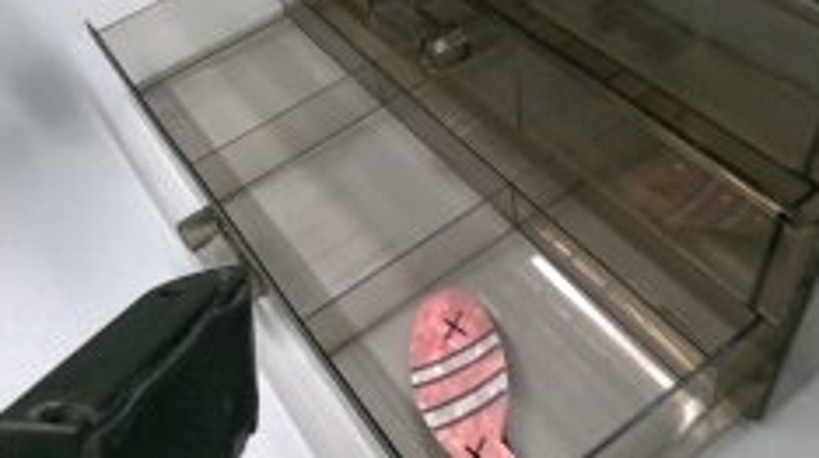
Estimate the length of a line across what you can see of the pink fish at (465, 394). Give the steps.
Actual span ≈ 2.2 cm
Edge pixels: (414, 401), (504, 389)
Apparent span = sqrt((504 - 414)^2 + (401 - 389)^2) = 91 px
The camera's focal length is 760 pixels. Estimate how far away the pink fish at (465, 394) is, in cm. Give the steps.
Depth = focal length * actual span / apparent span = 760 * 2.2 / 91 = 18.4 cm
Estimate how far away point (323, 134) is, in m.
0.25
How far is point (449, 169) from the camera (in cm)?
23.4
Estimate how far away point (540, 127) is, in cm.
18.1
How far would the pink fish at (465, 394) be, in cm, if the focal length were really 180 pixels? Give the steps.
Depth = focal length * actual span / apparent span = 180 * 2.2 / 91 = 4.4 cm
